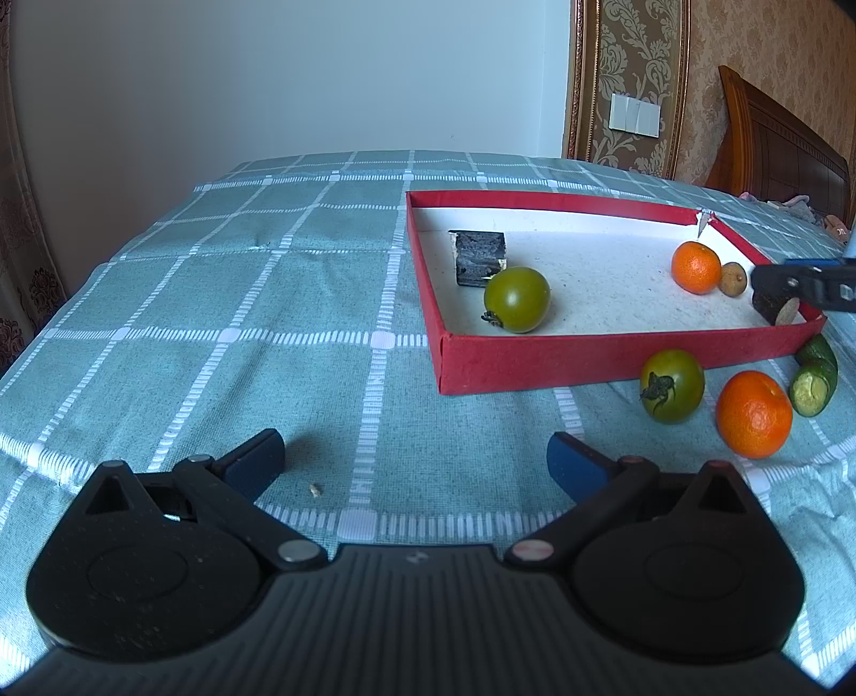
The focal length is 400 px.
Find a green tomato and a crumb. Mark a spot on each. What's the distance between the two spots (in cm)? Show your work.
Green tomato: pixel (517, 300), depth ≈ 19.5 cm
Crumb: pixel (314, 489), depth ≈ 14.2 cm
Offset across the image ≈ 11.8 cm
Depth offset = 19.5 − 14.2 = 5.3 cm
Total distance = √(offset across the image² + depth offset²) = √(11.8² + 5.3²) = 12.9 cm
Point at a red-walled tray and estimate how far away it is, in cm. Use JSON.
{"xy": [535, 370], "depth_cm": 17.2}
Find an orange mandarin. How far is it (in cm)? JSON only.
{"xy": [696, 266], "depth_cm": 24.3}
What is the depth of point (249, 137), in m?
0.69
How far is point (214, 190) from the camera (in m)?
0.46
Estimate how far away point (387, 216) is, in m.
0.36
